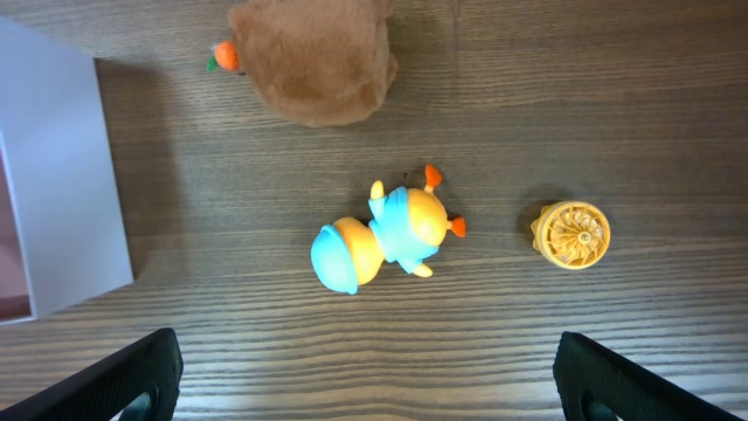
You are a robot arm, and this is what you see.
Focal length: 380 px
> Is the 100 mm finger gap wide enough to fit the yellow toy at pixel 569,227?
yes
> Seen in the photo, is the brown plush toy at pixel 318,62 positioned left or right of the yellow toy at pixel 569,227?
left
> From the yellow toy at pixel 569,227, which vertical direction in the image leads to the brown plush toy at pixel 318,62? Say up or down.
up
